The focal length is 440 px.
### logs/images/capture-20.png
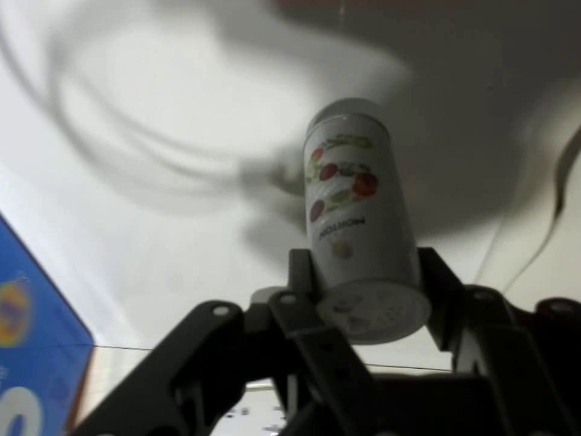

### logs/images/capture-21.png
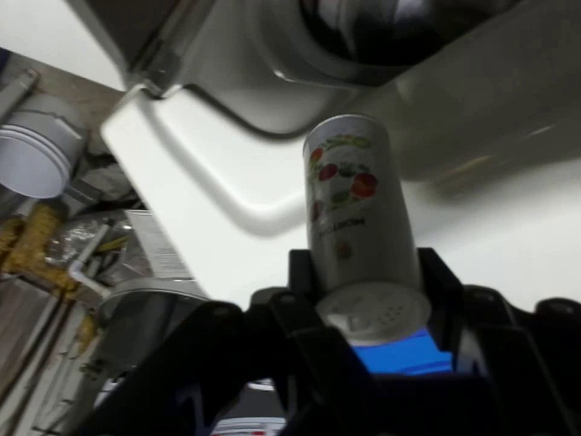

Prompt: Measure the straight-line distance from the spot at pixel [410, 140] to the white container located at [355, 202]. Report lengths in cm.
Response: I'd say 14.3 centimetres.

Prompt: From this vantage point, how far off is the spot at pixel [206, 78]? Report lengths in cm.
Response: Maybe 39.3 centimetres.

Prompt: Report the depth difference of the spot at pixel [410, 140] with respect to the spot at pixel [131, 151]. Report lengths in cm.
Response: Estimated -11.2 centimetres.

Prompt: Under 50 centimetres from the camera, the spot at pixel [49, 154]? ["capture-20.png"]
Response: Yes.

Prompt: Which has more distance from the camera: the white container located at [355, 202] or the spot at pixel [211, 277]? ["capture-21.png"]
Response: The spot at pixel [211, 277] is deeper.

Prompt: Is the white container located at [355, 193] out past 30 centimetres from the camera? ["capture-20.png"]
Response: No.

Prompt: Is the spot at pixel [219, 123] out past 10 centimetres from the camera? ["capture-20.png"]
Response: Yes.

